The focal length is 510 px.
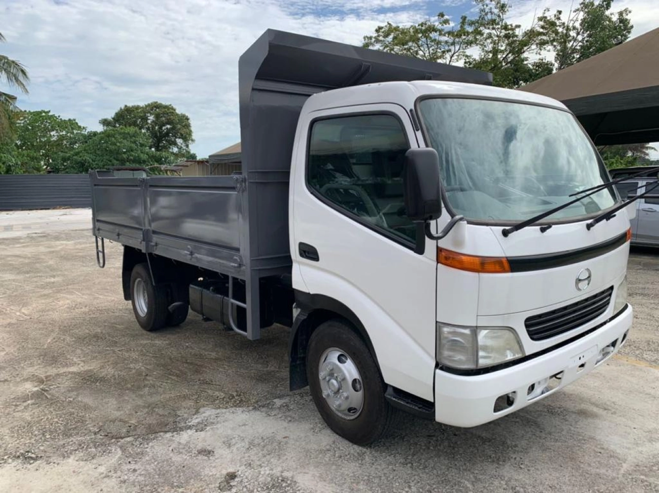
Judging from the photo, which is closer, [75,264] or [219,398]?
[219,398]

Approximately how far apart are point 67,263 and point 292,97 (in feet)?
30.4

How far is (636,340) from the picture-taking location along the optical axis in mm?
5508

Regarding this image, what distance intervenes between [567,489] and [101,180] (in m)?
5.95

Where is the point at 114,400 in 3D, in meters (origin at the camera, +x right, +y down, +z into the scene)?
(-1.80, 1.29, 4.26)

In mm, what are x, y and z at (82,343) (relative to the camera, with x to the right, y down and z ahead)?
(-2774, 1092, 5719)

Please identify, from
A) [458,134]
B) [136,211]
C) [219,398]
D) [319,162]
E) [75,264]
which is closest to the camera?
[458,134]

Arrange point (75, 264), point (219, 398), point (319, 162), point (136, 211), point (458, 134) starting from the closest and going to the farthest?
point (458, 134)
point (319, 162)
point (219, 398)
point (136, 211)
point (75, 264)

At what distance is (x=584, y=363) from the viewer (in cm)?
305

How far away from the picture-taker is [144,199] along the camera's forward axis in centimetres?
534

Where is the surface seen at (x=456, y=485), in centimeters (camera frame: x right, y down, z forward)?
(75, 141, 300)

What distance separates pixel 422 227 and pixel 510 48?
2104 centimetres

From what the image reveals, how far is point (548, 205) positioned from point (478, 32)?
66.9ft

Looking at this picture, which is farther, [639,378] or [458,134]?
[639,378]

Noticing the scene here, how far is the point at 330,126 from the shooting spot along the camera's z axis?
341 cm

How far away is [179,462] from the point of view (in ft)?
10.8

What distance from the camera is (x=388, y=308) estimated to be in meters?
2.93

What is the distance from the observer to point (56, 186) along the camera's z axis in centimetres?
3031

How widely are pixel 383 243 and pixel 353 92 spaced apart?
1.02 m

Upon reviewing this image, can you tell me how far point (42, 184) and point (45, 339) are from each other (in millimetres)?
27869

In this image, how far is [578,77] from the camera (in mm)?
12188

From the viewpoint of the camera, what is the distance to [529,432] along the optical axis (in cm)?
361

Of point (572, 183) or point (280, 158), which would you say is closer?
point (572, 183)
